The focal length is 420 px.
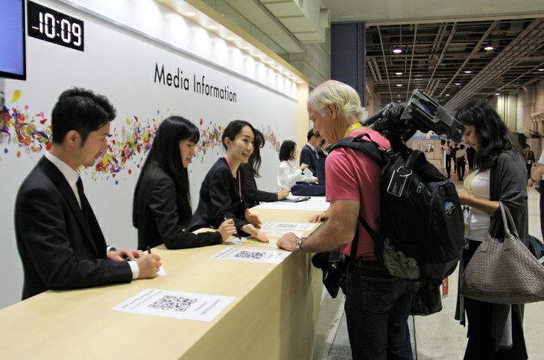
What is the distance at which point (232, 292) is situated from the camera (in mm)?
1312

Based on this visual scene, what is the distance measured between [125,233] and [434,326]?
2.49m

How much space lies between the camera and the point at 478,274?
77.6 inches

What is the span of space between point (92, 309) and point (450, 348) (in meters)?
2.56

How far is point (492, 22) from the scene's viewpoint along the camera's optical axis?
984cm

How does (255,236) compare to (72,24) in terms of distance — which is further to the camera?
(72,24)

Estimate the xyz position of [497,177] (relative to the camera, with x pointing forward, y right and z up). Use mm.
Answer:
(2117, 1150, 13)

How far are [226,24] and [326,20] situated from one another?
3.84 metres

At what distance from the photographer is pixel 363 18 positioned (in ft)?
30.0

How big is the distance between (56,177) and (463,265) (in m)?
2.03

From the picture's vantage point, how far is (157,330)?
3.42 feet

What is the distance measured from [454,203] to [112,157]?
94.2 inches

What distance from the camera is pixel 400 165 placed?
142cm

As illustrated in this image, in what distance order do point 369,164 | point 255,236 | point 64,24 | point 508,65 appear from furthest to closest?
point 508,65, point 64,24, point 255,236, point 369,164

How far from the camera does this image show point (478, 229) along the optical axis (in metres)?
2.20

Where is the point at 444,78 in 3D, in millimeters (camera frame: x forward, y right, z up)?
(18000, 7479, 4410)

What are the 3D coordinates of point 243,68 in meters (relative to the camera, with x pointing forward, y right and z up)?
(5.41, -0.37, 1.46)

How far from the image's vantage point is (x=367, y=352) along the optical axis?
1.63 metres

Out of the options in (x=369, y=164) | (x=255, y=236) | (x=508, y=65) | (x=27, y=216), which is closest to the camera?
(x=27, y=216)

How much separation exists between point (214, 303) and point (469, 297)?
140 cm

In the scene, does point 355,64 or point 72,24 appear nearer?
point 72,24

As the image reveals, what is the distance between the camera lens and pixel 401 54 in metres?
13.7

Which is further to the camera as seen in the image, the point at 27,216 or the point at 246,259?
the point at 246,259
